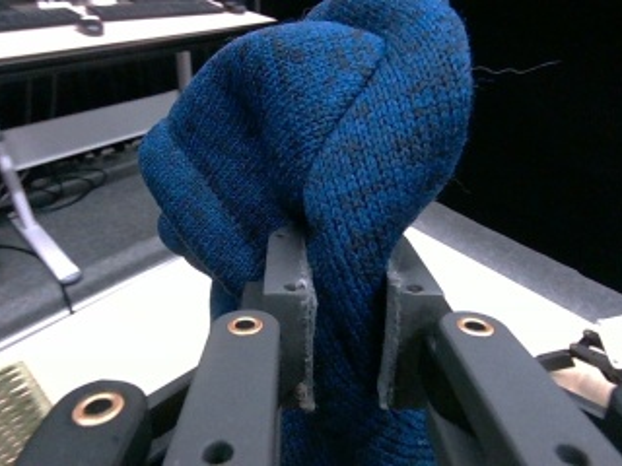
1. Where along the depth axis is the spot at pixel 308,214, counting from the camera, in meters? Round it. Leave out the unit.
0.09
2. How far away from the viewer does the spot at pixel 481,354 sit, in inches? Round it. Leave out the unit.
3
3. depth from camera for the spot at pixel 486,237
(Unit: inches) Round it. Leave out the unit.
50
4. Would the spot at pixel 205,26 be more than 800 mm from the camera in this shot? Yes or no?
yes
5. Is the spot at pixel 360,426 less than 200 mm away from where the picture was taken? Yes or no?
yes
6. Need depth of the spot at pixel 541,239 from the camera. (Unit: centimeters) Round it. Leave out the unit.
124
